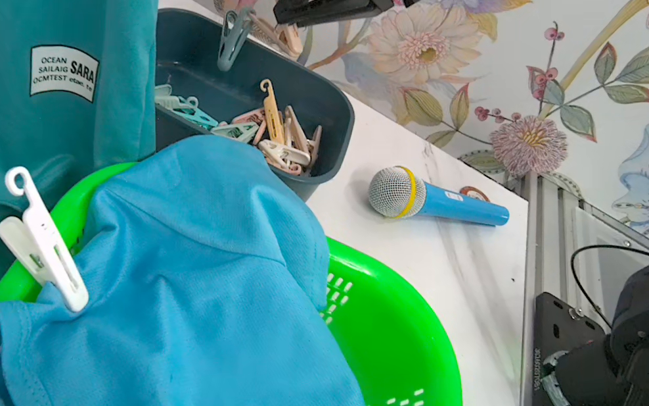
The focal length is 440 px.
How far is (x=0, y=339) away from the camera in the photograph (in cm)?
17.8

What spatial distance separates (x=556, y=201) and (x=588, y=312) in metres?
0.167

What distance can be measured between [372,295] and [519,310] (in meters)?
0.255

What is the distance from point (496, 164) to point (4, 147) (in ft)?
2.106

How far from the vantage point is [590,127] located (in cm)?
65.0

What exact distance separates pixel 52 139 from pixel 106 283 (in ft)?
0.406

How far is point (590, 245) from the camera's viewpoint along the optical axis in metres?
0.647

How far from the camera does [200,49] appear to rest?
1.590 feet

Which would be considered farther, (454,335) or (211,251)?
(454,335)

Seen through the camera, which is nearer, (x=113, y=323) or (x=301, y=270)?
(x=113, y=323)

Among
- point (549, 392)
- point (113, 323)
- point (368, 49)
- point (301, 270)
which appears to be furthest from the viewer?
point (368, 49)

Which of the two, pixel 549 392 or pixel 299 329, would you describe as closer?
pixel 299 329

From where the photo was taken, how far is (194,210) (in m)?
0.261

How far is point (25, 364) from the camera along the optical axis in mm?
181

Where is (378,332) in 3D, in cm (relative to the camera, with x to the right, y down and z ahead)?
(3.3, 8.3, 32.5)

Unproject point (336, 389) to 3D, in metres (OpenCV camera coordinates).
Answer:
(0.004, 0.095, 0.253)

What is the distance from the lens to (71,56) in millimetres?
260

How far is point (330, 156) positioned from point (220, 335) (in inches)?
10.11

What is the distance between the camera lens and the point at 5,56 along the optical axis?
0.235m

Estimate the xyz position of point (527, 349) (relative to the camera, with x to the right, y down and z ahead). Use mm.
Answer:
(186, 131, 488)

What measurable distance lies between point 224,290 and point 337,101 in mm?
298

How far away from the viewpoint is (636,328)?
38.6 centimetres

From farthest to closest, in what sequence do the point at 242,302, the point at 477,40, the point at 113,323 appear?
1. the point at 477,40
2. the point at 242,302
3. the point at 113,323
